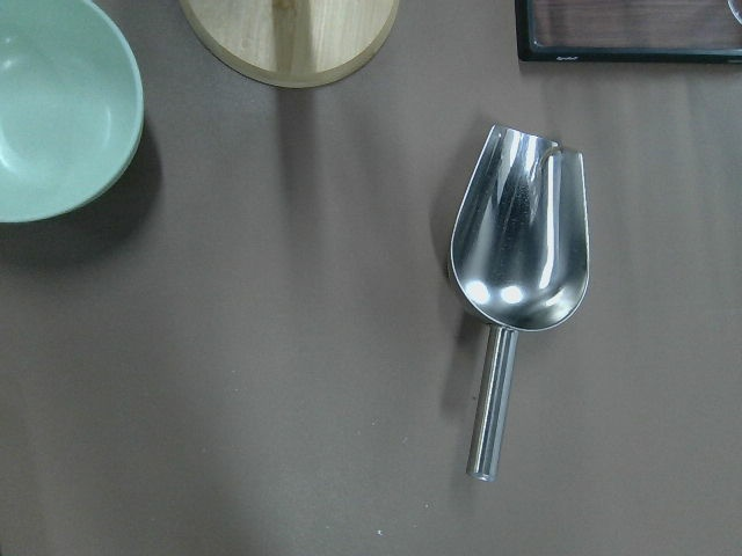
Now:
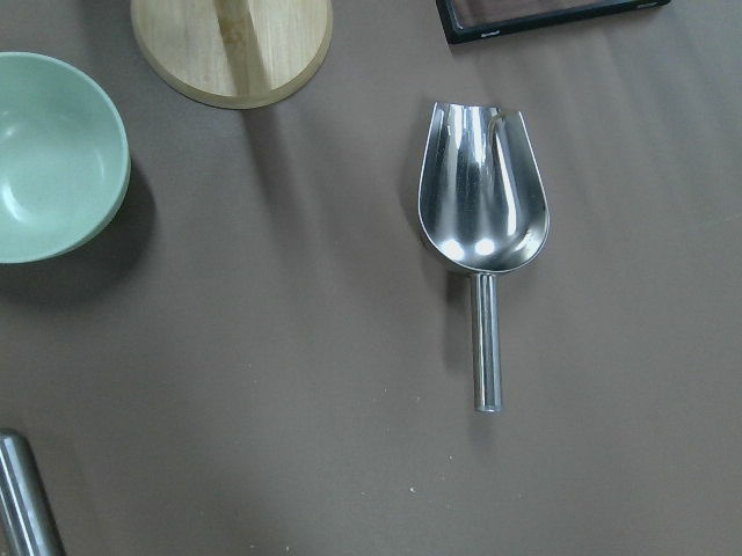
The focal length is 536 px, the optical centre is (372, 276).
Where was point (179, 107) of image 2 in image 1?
[208, 69]
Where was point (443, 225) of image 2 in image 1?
[473, 261]
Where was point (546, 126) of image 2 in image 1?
[603, 172]
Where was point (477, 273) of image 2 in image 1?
[498, 326]
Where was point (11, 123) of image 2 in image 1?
[13, 52]
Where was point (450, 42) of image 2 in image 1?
[521, 58]
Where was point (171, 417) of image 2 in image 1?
[138, 412]
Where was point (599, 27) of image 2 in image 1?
[683, 74]
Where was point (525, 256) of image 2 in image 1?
[553, 315]
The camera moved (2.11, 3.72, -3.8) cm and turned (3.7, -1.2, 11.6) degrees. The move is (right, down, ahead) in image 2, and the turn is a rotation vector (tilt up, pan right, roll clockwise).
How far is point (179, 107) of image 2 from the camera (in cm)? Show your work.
In image 1: (208, 69)
Lens distortion: small
Without the rotation = (208, 69) rotated by (-3.7, 1.2, -11.6) degrees = (190, 144)
Parallax in y = 144 - 107 = 37 px
Pixels from centre = 144 - 276 = -132 px
Depth = (focal length × move down - pixels from centre × move ahead) / parallax = (536 × 3.72 - (-132) × (-3.8)) / 37 = (1993.92 - 501.6) / 37 = 1492.32 / 37 = 40.3 cm
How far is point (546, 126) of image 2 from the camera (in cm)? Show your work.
In image 1: (603, 172)
Lens distortion: small
Without the rotation = (603, 172) rotated by (-3.7, 1.2, -11.6) degrees = (591, 161)
Parallax in x = 591 - 546 = 45 px
Pixels from centre = 591 - 372 = 219 px
Depth = (focal length × move right - pixels from centre × move ahead) / parallax = (536 × 2.11 - 219 × (-3.8)) / 45 = (1130.96 - (-832.2)) / 45 = 1963.16 / 45 = 43.6 cm
